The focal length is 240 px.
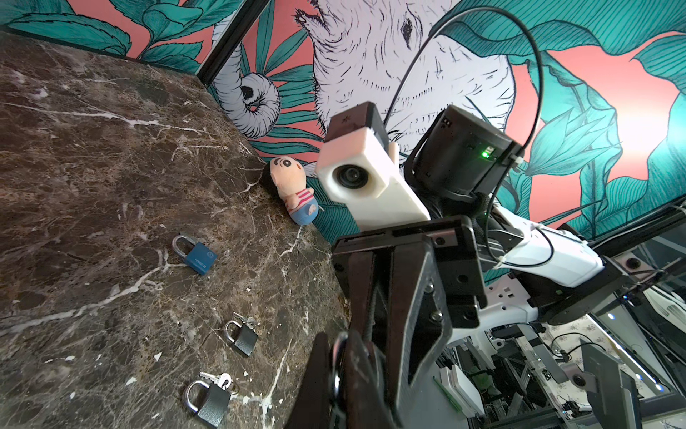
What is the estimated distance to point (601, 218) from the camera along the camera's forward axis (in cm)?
61.0

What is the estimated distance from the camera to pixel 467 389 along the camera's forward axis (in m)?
0.752

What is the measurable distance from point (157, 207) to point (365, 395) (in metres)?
0.409

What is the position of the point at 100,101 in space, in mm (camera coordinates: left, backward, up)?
(377, -385, 157)

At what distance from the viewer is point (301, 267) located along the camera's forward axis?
21.55 inches

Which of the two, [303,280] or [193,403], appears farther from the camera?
[303,280]

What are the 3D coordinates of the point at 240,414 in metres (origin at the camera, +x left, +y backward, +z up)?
(0.117, -0.297, -0.239)

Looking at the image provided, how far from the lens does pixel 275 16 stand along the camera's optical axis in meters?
0.638

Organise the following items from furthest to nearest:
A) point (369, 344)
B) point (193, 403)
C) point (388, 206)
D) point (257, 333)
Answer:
1. point (257, 333)
2. point (193, 403)
3. point (388, 206)
4. point (369, 344)

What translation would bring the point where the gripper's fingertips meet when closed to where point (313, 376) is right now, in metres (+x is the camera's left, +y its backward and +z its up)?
(0.006, 0.024, 0.005)

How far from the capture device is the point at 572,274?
0.309 m

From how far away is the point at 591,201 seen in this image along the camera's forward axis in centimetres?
60.1

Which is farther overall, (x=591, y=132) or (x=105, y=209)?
(x=591, y=132)

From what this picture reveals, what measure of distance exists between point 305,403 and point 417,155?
202 millimetres

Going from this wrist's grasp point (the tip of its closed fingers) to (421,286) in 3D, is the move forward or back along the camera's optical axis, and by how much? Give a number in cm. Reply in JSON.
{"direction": "forward", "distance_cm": 3.8}

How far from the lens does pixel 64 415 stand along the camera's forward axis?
199 millimetres

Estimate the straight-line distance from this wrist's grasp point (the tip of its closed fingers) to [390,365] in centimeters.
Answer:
3.7

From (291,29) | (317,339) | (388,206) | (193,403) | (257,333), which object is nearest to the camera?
(317,339)

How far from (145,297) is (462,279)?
1.118 ft

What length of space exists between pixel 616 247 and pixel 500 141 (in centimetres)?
71.3

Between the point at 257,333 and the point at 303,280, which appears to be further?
the point at 303,280

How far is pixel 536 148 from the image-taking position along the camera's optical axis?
23.09 inches

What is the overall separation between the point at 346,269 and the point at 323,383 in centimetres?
10.9

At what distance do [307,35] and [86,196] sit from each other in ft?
1.900

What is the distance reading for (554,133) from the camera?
569 mm

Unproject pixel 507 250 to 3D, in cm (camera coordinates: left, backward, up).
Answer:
(-17.9, -25.0, -4.3)

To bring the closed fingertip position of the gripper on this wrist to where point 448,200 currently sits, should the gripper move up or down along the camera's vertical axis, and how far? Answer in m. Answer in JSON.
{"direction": "up", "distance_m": 0.056}
